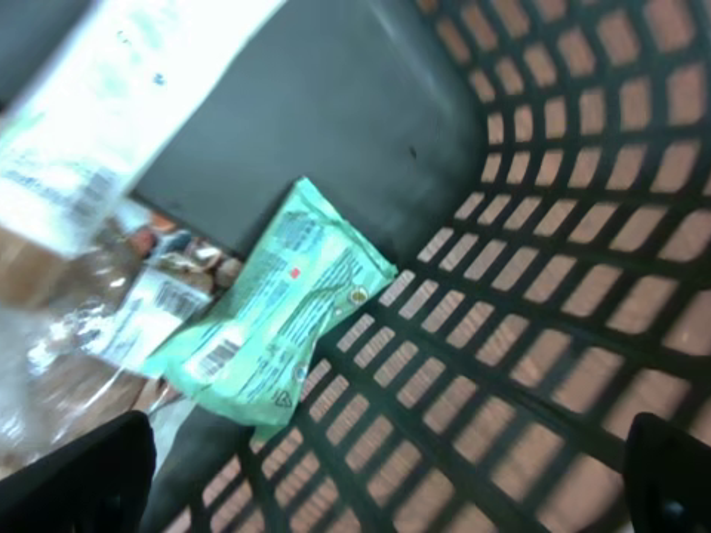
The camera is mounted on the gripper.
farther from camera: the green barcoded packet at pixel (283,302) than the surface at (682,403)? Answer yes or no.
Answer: Yes.
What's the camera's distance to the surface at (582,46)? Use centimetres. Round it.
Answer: Approx. 22 centimetres.
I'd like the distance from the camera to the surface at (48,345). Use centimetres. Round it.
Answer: Approx. 23 centimetres.
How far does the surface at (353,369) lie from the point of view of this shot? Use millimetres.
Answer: Approx. 260 millimetres.
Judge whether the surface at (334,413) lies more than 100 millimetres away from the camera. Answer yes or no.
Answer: Yes.
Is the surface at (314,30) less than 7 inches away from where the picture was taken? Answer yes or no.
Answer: No.
